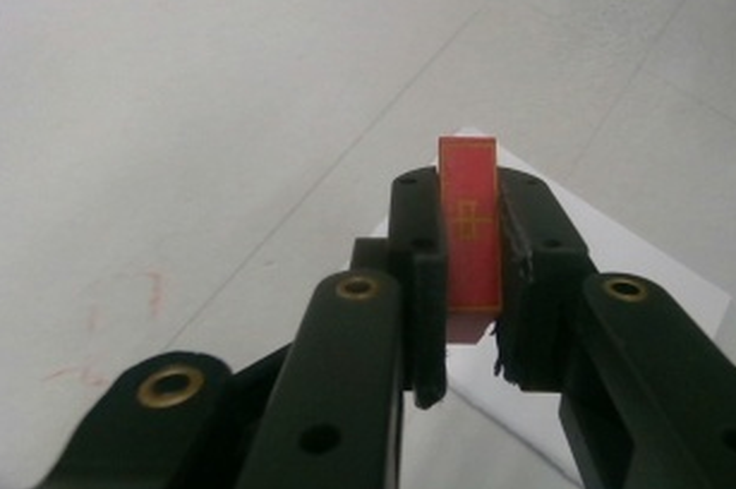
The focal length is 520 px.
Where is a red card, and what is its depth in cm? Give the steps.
Position in the image: (471, 231)
Opposite edges: (466, 137), (476, 340)
Apparent size = √((476 − 466)² + (340 − 137)²) = 203 px
Real size ≈ 4.3 cm
Distance from the camera = focal length × real size ÷ apparent size = 520 × 4.3 ÷ 203 = 11.0 cm
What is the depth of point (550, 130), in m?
0.26
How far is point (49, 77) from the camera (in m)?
0.24
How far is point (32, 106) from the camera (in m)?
0.24
